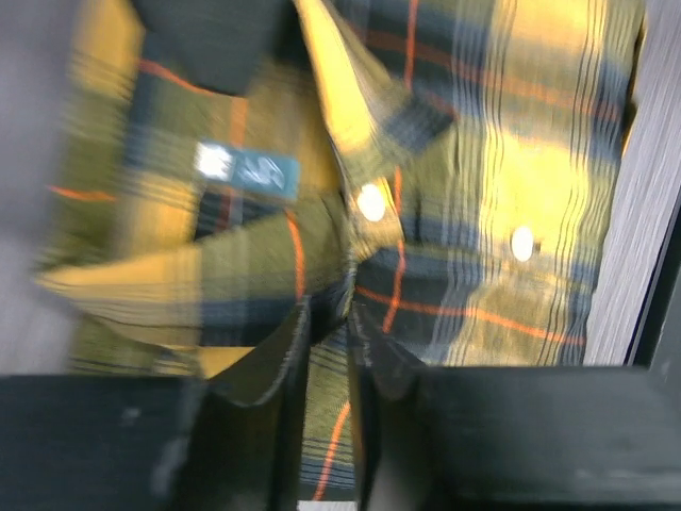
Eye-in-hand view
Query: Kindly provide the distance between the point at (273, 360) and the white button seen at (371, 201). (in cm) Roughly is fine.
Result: Best guess: 9 cm.
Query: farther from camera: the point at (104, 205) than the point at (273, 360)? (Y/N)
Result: Y
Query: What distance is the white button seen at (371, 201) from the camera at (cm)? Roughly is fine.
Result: I'd estimate 17 cm.
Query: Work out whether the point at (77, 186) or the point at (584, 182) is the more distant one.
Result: The point at (584, 182), by depth.
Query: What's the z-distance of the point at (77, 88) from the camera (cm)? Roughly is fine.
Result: About 14 cm.
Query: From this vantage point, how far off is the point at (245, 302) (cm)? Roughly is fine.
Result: 15 cm from the camera.
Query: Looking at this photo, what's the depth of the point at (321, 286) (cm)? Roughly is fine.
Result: I'd estimate 15 cm.
